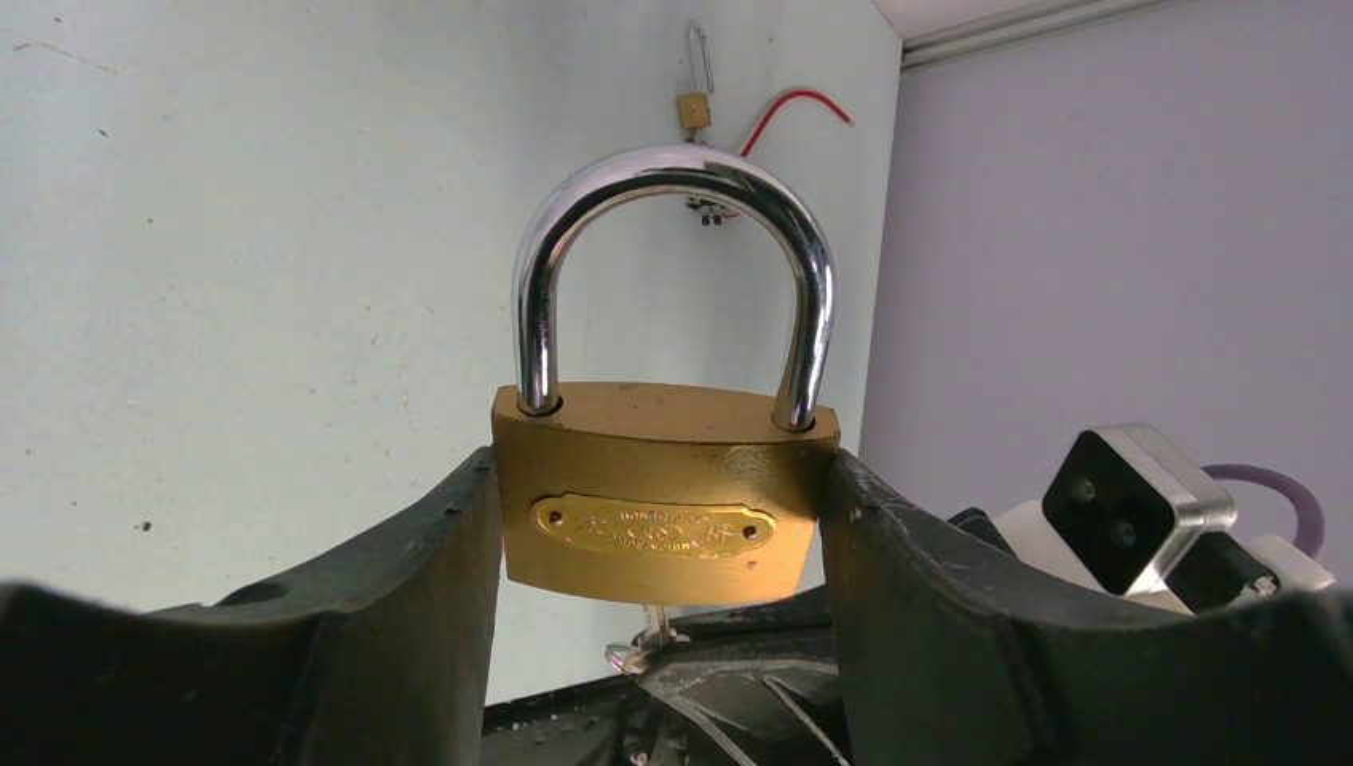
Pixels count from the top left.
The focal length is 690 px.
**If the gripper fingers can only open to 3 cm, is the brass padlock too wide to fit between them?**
yep

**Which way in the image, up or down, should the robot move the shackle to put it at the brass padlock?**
down

